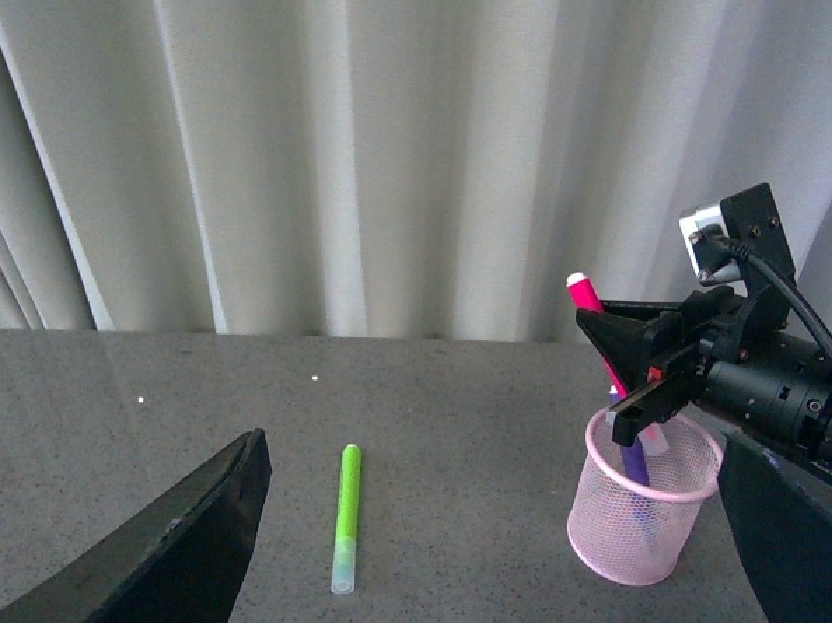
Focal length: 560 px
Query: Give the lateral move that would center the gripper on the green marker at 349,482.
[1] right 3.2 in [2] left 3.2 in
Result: [2] left 3.2 in
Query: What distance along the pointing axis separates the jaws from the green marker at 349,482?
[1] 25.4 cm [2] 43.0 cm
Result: [1] 25.4 cm
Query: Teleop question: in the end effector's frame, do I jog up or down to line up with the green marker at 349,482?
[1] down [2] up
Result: [1] down
